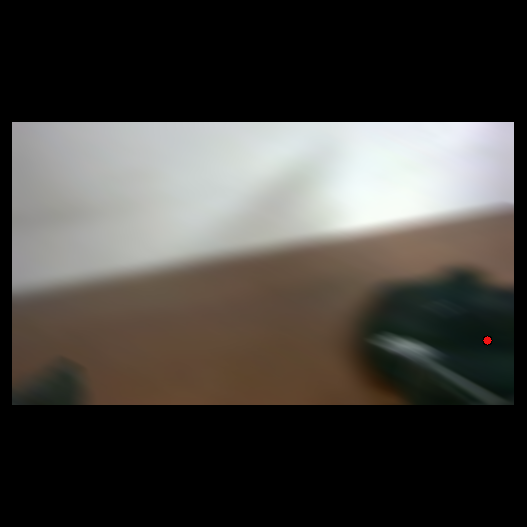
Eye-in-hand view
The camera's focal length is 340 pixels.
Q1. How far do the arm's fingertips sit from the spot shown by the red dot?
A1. 406 mm

